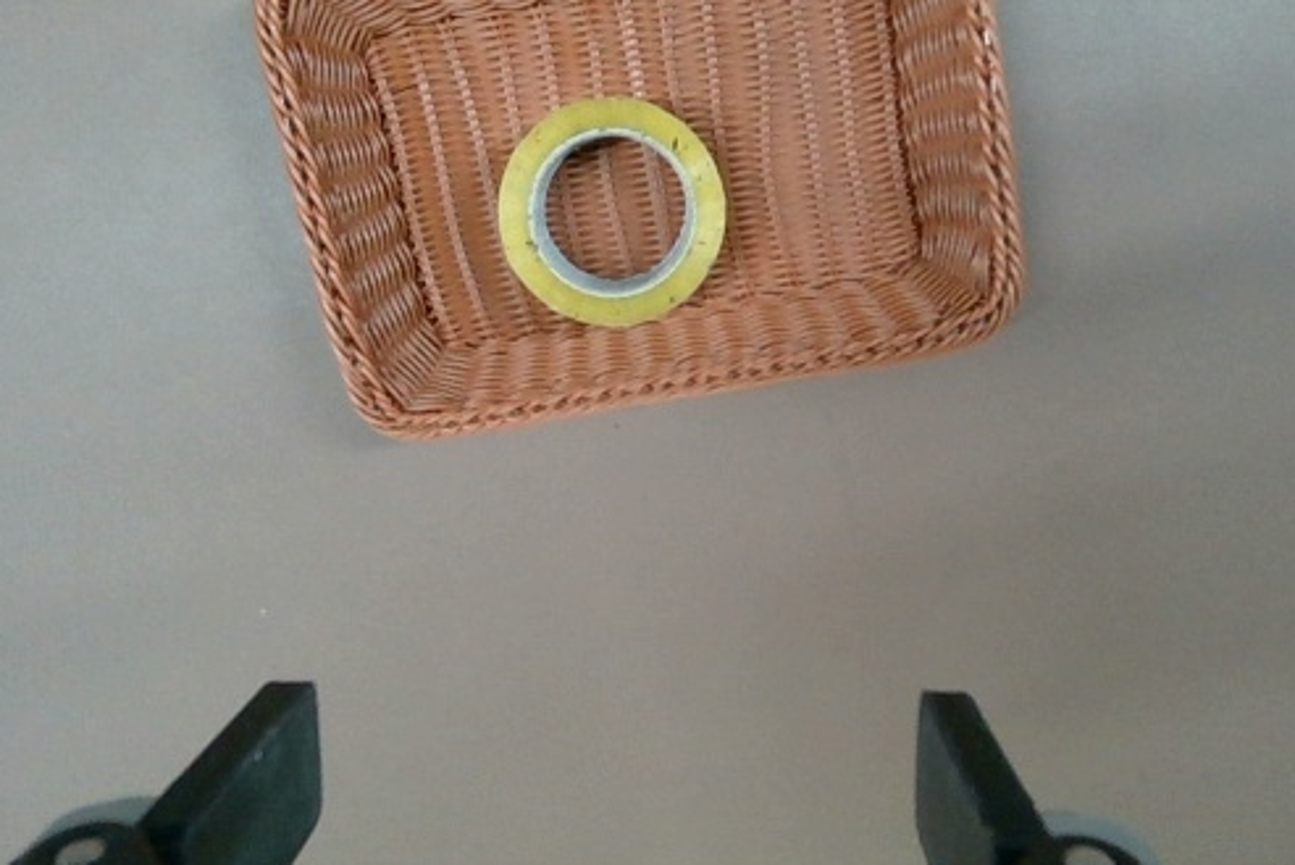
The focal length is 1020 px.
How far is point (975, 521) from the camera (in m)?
0.591
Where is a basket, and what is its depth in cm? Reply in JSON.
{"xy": [332, 166], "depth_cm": 50.7}
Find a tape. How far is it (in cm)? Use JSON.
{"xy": [610, 216], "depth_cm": 55.4}
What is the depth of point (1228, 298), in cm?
57.0
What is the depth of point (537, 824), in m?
0.623
